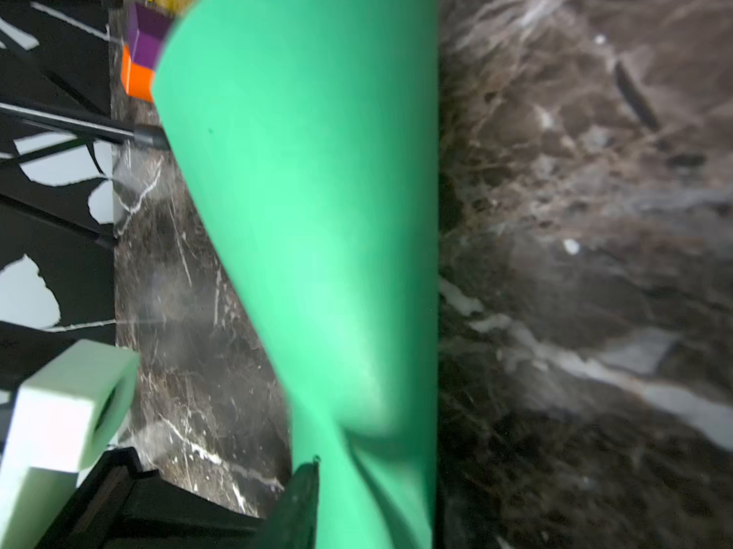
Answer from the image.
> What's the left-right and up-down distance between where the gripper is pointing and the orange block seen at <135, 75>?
Just 0.19 meters left and 0.11 meters up.
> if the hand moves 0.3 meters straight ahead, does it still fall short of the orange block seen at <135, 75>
no
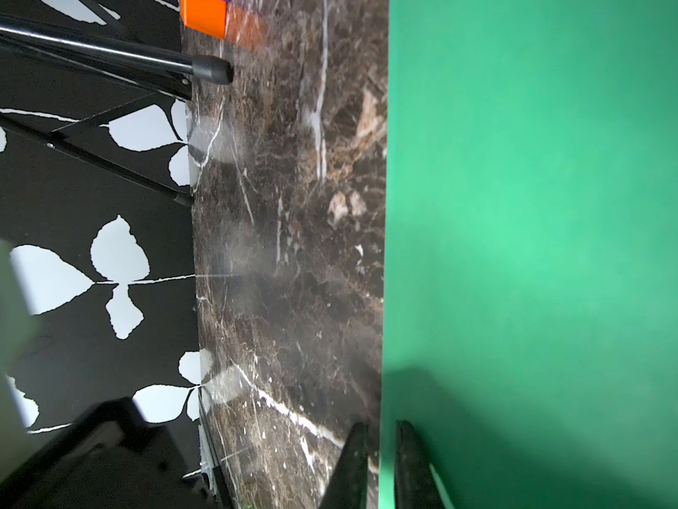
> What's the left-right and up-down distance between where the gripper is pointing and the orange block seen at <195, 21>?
Just 0.15 meters left and 0.15 meters up.
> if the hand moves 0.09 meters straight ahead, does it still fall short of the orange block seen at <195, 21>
yes
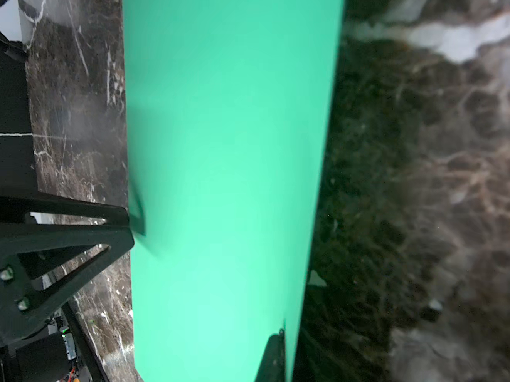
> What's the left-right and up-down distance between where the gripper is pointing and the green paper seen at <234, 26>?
Just 0.02 meters left and 0.10 meters up.
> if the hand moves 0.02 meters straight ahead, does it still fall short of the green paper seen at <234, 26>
yes
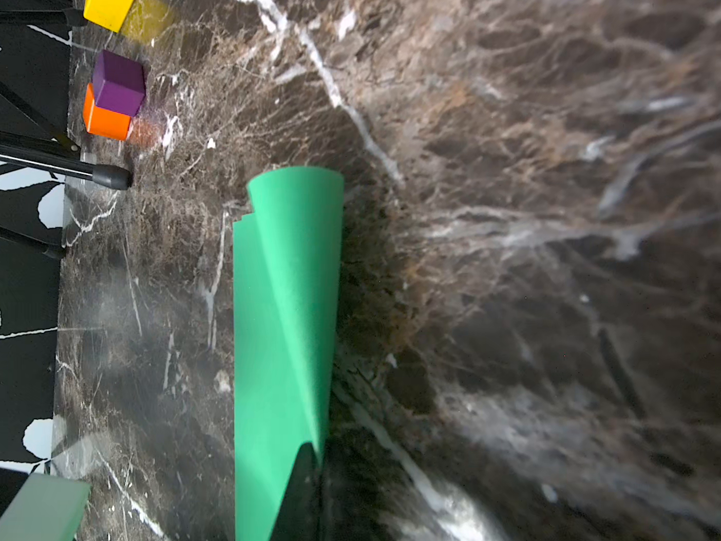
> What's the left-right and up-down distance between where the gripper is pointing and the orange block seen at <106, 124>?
Just 0.17 meters left and 0.05 meters up.
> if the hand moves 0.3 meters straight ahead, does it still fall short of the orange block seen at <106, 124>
no
